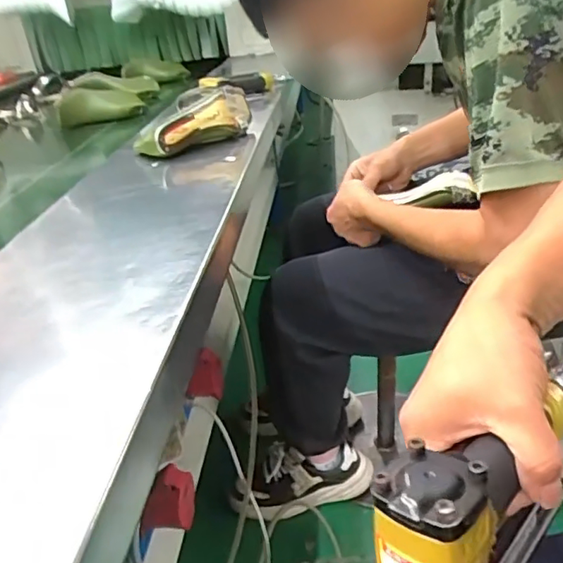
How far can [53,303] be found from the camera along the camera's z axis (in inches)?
19.91

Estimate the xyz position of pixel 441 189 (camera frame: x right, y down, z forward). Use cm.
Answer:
(26.7, -15.4, 91.6)

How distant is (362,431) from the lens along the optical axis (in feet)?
4.24

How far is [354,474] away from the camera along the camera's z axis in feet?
3.65

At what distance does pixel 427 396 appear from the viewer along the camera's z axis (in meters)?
0.32

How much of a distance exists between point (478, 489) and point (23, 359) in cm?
35.3

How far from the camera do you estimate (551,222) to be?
0.34 metres

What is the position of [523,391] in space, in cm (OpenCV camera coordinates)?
(13.2, 6.0, 30.0)

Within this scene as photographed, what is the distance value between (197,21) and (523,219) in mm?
1630

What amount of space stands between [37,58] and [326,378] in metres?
1.80

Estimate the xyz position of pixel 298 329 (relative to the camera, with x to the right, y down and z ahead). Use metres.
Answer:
(0.027, 0.074, 0.842)

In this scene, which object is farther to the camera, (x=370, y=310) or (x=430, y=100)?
(x=430, y=100)

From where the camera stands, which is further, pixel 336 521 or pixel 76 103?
pixel 76 103

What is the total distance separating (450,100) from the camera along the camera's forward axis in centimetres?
171.8

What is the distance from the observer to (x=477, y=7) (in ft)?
1.85

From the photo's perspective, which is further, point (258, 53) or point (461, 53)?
point (258, 53)

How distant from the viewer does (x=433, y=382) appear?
32.2cm

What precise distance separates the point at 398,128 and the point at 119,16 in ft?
4.53

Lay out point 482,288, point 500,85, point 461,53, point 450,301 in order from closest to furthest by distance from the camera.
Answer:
point 482,288
point 500,85
point 461,53
point 450,301

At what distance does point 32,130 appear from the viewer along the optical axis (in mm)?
1587

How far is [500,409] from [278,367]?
61.3 centimetres

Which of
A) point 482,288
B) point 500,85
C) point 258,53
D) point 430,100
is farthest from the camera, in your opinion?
point 258,53

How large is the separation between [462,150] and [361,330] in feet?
1.36
